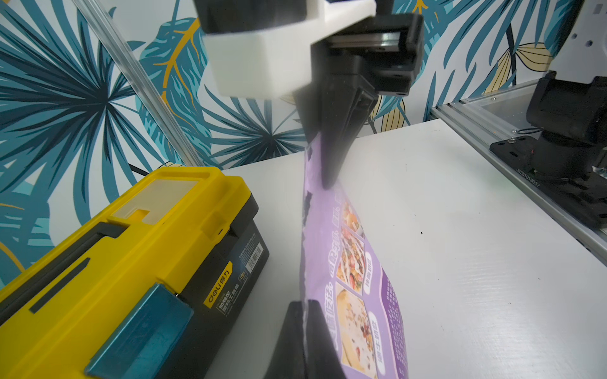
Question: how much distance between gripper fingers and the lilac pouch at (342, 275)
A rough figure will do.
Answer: 4 centimeters

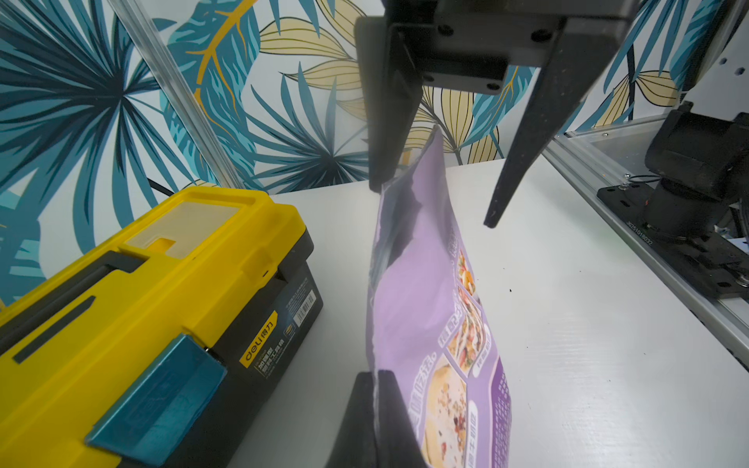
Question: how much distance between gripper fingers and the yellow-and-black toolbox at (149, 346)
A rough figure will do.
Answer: 17 centimeters

